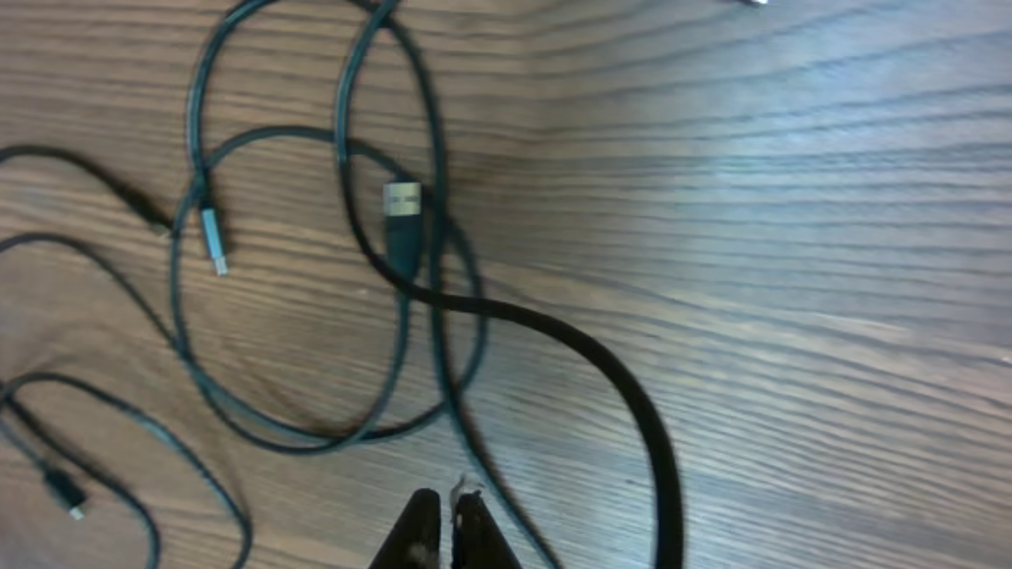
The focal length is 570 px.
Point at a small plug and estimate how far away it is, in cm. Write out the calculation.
Position in the image: (65, 490)
Endpoints: (46, 470), (81, 510)
Size in pixels = sqrt((81 - 46)^2 + (510 - 470)^2) = 53 px
Physical size: about 3.1 cm
Distance from the camera = focal length * physical size / size in pixels = 570 * 3.1 / 53 = 33.3 cm
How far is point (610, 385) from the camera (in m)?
0.23
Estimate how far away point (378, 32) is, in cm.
21.6
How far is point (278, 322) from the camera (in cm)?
26.4
